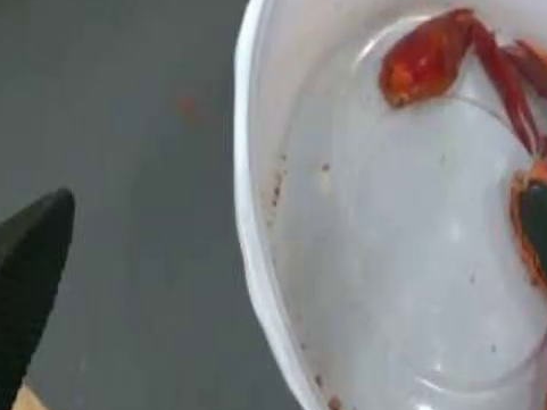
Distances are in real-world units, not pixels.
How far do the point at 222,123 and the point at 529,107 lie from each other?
159 millimetres

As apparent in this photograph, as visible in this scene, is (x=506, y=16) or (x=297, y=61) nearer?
(x=297, y=61)

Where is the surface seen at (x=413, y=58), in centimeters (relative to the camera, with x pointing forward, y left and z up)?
(26.9, -6.8, 5.4)

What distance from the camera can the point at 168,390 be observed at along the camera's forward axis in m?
0.25

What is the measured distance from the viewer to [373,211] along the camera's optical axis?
0.28 metres

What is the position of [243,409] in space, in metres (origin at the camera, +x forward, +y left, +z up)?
(0.249, 0.013, -0.067)

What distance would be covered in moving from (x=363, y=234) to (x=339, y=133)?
1.59 inches

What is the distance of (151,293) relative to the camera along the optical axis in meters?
0.25

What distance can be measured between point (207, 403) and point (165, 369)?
2.2 cm

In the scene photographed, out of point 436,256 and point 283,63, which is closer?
point 283,63

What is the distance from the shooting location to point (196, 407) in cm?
24.6

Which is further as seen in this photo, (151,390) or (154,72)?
(154,72)

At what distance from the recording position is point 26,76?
268 millimetres

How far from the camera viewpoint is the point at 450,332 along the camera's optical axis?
270 millimetres

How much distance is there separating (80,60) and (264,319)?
163mm

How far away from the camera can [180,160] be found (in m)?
0.27

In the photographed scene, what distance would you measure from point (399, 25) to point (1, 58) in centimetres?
20.7

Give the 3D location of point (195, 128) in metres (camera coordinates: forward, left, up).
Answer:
(0.274, 0.040, 0.029)

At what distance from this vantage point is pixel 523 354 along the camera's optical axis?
272mm

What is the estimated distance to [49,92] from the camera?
0.879ft

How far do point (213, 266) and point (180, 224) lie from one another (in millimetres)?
22
